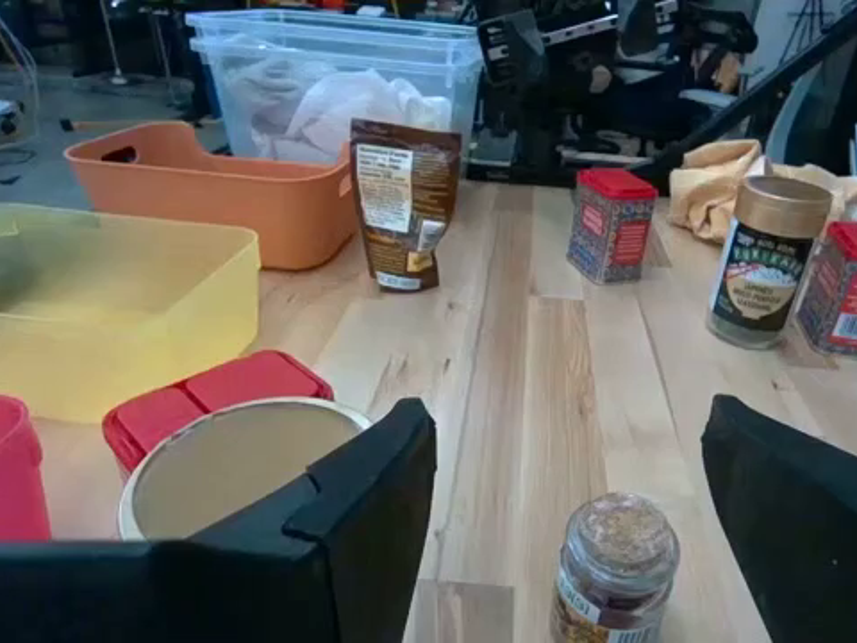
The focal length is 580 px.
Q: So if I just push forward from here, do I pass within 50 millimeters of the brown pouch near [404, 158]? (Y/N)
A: N
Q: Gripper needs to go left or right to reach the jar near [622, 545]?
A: Right, no doubt.
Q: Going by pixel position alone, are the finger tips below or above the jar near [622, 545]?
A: In the frame, the finger tips are above the jar near [622, 545].
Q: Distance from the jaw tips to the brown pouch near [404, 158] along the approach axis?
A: 0.336 meters forward.
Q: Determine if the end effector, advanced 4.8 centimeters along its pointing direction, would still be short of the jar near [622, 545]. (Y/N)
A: Y
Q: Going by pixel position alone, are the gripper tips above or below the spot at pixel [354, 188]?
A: In the image, the gripper tips are below the spot at pixel [354, 188].
